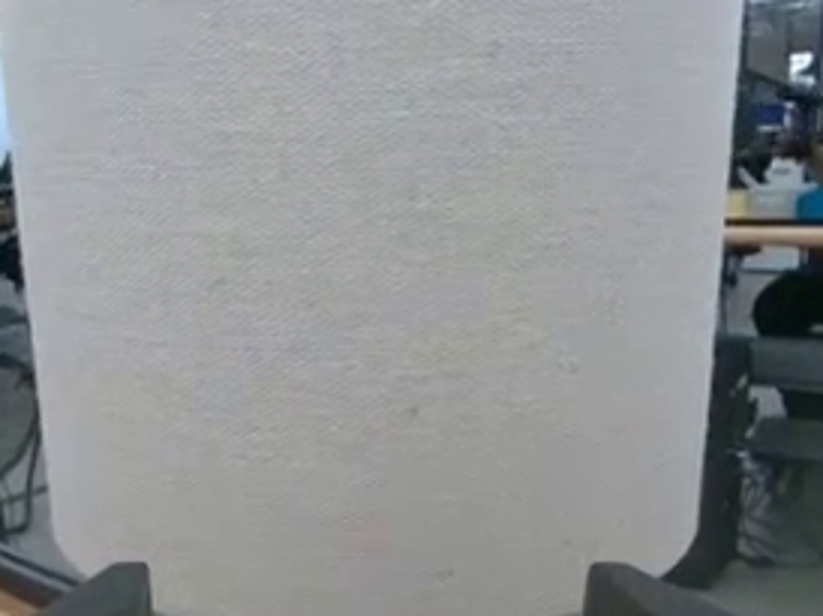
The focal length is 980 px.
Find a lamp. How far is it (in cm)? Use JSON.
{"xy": [373, 97], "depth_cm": 17.1}
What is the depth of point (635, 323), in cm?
18.3
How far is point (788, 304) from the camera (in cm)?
222.7
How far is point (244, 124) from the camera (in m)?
0.175
